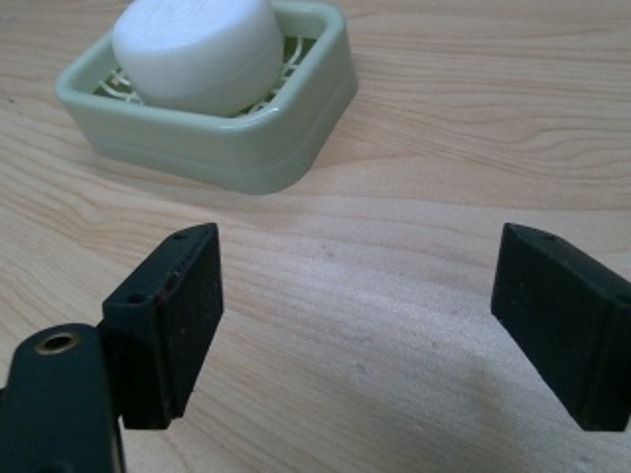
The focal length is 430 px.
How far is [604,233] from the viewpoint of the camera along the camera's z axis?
0.439 feet

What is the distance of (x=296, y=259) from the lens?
151 millimetres

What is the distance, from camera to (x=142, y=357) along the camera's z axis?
0.230ft

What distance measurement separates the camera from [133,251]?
0.169 metres

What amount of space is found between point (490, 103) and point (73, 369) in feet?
0.570

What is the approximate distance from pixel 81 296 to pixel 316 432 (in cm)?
10.3

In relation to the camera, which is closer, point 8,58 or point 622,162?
point 622,162

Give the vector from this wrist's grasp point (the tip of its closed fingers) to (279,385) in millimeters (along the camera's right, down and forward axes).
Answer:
(-21, 36, 15)

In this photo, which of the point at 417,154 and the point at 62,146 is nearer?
the point at 417,154

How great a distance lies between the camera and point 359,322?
5.25 inches

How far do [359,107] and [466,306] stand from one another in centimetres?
10.3

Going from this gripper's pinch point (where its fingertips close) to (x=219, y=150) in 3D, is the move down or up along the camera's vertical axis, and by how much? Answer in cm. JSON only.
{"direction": "up", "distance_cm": 4.0}

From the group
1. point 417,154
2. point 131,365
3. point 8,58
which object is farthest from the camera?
point 8,58

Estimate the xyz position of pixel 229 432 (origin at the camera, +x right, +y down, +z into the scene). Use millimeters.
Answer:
(-25, 56, 122)

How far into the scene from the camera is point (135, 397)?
0.237 ft

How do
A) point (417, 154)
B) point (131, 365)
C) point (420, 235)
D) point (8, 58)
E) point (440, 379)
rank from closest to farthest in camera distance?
point (131, 365) → point (440, 379) → point (420, 235) → point (417, 154) → point (8, 58)

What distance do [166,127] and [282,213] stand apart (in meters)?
0.055

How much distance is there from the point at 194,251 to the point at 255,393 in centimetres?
5.8

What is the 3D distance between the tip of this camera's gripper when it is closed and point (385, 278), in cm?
3.1

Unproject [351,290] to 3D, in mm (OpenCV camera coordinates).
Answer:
(12, 18, 140)

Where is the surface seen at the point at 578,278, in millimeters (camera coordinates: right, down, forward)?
(47, 8, 75)

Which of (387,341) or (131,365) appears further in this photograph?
(387,341)

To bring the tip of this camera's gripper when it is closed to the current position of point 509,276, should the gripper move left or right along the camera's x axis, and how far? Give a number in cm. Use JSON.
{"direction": "right", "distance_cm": 3.3}

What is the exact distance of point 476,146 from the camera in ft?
0.539

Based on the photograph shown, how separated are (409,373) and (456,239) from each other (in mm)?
48

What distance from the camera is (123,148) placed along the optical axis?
0.192m

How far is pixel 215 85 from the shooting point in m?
0.160
